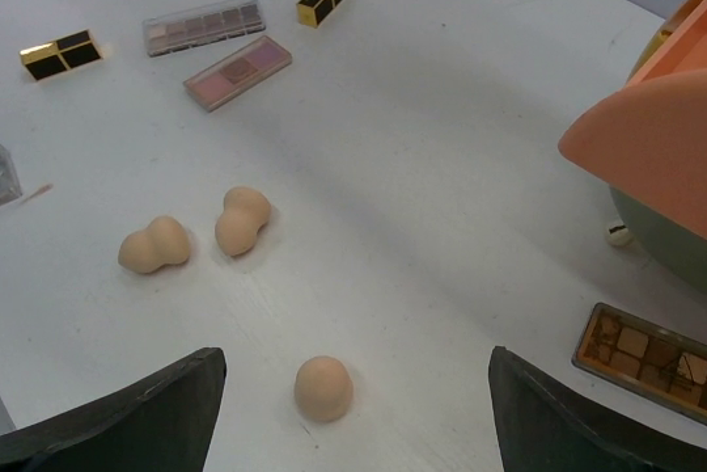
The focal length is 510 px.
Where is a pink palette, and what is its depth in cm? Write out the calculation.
Pixel: (262, 58)
Edges: (194, 98), (281, 46)
Size in pixels = sqrt((281 - 194)^2 + (98 - 46)^2) = 101 px
Actual size ≈ 10.7 cm
Distance from the camera = focal length * actual size / size in pixels = 510 * 10.7 / 101 = 54.0 cm
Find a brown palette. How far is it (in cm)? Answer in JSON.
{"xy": [663, 366], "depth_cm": 35.1}
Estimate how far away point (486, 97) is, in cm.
49.0
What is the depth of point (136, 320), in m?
0.398
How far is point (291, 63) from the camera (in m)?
0.530
